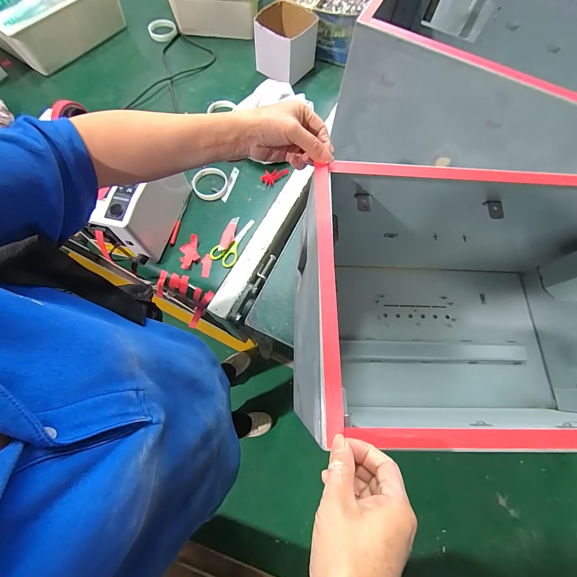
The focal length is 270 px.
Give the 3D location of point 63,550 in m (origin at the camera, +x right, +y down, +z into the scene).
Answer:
(-0.128, 0.150, 0.157)

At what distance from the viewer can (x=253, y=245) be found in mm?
619

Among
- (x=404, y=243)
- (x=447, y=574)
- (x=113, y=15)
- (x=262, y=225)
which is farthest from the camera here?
(x=447, y=574)

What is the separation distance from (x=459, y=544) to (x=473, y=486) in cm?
21.8

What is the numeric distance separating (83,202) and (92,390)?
21.3 cm

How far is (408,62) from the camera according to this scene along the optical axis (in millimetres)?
430

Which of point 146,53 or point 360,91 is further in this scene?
point 146,53

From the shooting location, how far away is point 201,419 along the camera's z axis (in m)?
0.35

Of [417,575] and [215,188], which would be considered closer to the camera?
[215,188]

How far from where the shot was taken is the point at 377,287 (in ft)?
2.00

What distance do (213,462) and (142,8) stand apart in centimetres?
122.7

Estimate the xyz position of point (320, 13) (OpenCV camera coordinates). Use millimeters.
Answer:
(88, -760, 759)

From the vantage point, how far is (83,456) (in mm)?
184

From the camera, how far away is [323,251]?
28.2 cm

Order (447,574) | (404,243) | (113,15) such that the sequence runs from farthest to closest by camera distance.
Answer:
1. (447,574)
2. (113,15)
3. (404,243)

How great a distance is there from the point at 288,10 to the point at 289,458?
5.022 feet

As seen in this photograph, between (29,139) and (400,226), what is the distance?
1.574 feet

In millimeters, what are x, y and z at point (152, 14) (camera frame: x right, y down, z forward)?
(-416, -836, 839)

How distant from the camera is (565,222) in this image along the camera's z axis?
458 mm

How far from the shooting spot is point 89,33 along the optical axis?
81.2 cm

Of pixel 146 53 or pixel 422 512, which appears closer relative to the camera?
pixel 146 53

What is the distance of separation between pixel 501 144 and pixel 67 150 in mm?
628

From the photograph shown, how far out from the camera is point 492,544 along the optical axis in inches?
42.48
